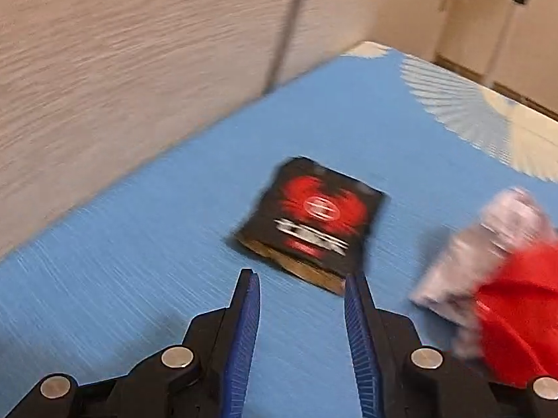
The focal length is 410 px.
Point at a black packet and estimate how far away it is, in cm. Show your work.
Pixel: (312, 220)
Endpoints: (262, 195), (364, 247)
Apparent size = sqrt((364 - 262)**2 + (247 - 195)**2) = 114 px
Actual size ~ 6.4 cm
Depth = focal length * actual size / apparent size = 410 * 6.4 / 114 = 23.0 cm
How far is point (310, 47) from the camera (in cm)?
36.2
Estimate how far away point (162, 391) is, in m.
0.066
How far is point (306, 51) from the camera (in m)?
0.360
